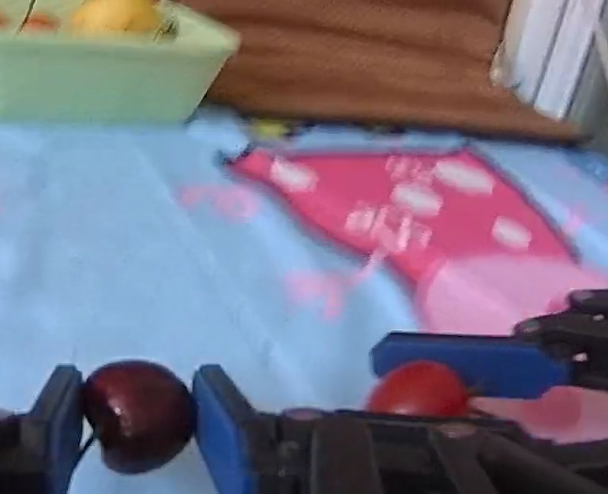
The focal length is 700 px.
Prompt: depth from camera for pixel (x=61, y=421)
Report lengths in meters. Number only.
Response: 0.117

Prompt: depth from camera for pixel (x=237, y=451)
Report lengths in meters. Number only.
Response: 0.114

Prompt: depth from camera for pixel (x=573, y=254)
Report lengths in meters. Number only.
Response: 0.383

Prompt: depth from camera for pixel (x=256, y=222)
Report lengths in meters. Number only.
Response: 0.317

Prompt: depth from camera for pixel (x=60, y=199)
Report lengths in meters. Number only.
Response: 0.289

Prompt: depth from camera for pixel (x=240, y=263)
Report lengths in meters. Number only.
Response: 0.284

